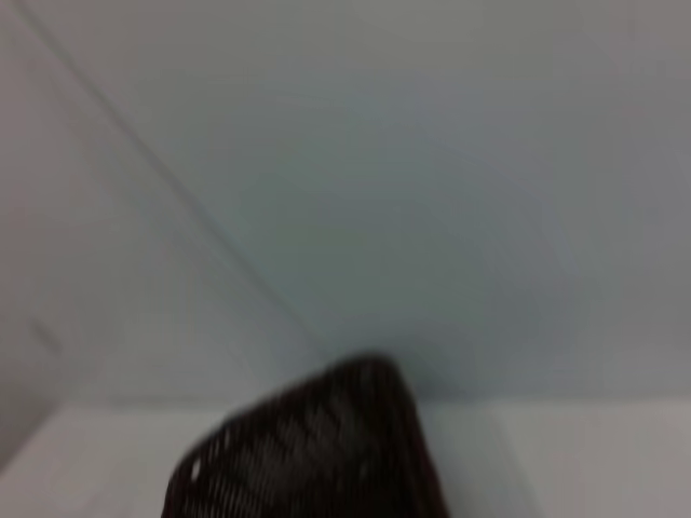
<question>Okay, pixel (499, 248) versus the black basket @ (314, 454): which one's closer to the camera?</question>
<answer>Pixel (499, 248).</answer>
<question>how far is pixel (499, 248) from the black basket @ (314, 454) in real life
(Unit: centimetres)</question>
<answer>25.6 centimetres.</answer>
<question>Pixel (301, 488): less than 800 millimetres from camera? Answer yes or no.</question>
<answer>Yes.</answer>
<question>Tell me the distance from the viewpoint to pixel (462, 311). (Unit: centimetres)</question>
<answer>49.6 centimetres.</answer>
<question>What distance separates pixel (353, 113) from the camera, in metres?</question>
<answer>0.407 metres.</answer>
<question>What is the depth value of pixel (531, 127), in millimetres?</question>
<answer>381 millimetres.</answer>
